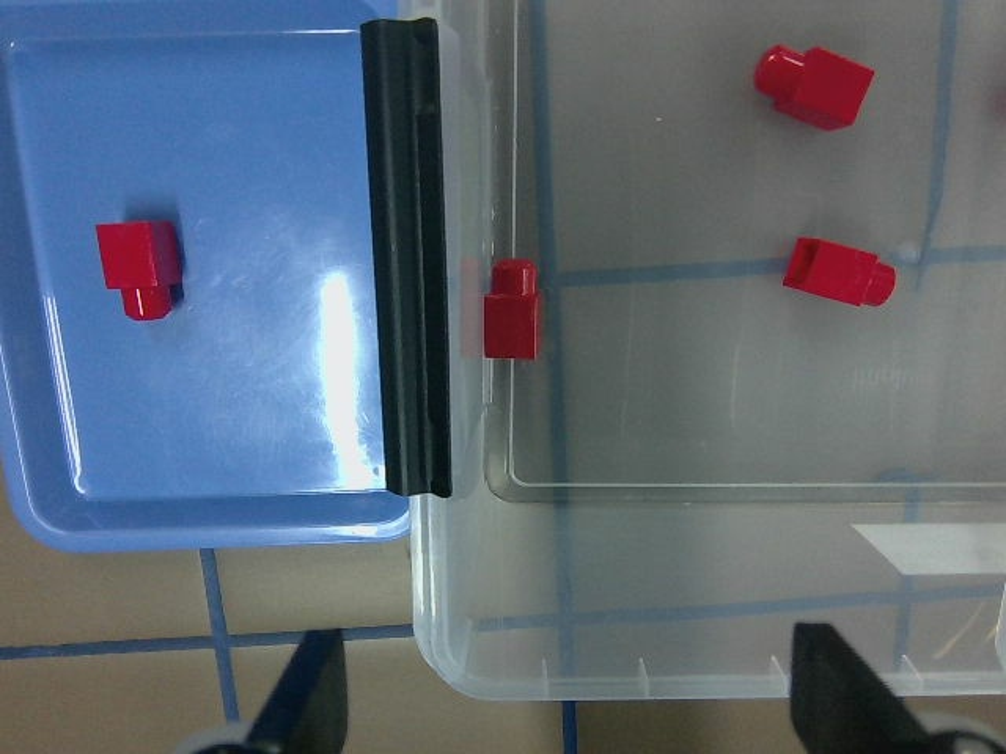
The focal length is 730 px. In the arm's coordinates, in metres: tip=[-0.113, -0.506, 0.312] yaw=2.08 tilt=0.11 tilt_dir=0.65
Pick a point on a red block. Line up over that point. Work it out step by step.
Red block: at (819, 87)
Going straight down, the gripper lands at: (518, 363)
Error right in the picture ≈ 0.167 m
Error up in the picture ≈ 0.160 m
Picture right, in the arm's axes = (cos(yaw), sin(yaw)) = (cos(2.08), sin(2.08)) = (-0.487, 0.873)
Picture up, in the arm's axes = (-sin(yaw), cos(yaw)) = (-0.873, -0.487)
Move = error right · picture right + error up · picture up = 0.167 · (-0.487, 0.873) + 0.160 · (-0.873, -0.487) = (-0.221, 0.068) m
Goal = tip + move = (-0.113, -0.506) + (-0.221, 0.068) = (-0.334, -0.438) m
Distance to move = √((-0.221)² + 0.068²) = 0.231 m
Lined up before moving (within 0.02 m)? 0.231 ≥ 0.02, so no
